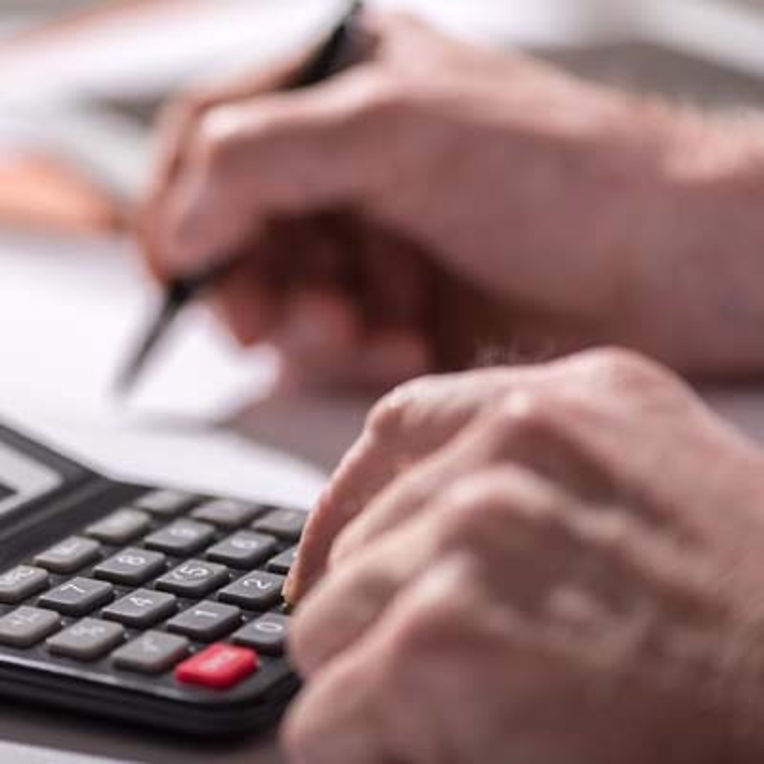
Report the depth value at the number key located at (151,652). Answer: roughly 52.7 centimetres
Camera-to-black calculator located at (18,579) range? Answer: roughly 56.2 centimetres
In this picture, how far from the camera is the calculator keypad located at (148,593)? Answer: roughly 55.7 centimetres
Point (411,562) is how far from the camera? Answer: roughly 47.3 centimetres
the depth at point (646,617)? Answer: roughly 46.1 centimetres
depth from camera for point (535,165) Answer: roughly 76.5 centimetres
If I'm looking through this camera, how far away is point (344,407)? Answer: roughly 77.4 centimetres
